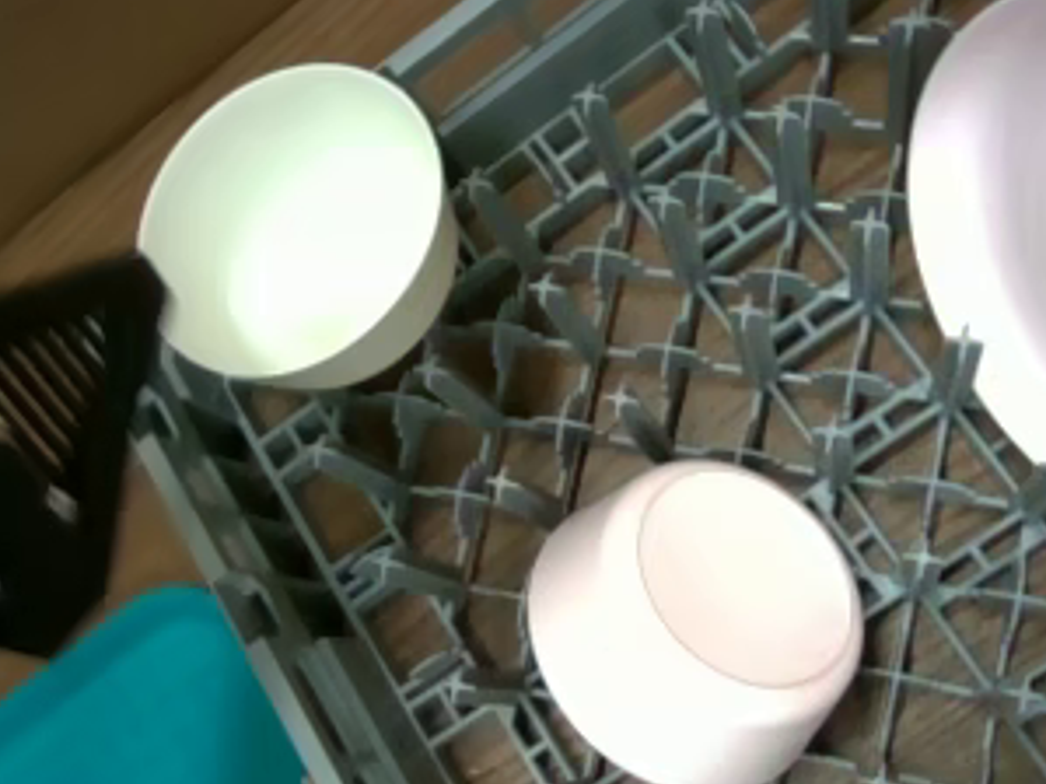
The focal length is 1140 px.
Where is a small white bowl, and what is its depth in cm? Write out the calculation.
Pixel: (299, 232)
Edge pixels: (259, 79), (335, 382)
Span in the image = sqrt((335 - 259)**2 + (382 - 79)**2) = 312 px
True span ~ 11.0 cm
Distance = focal length * true span / span in the image = 1140 * 11.0 / 312 = 40.2 cm
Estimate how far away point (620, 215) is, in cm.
49.3
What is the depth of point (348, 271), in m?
0.411
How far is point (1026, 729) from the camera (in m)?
0.428
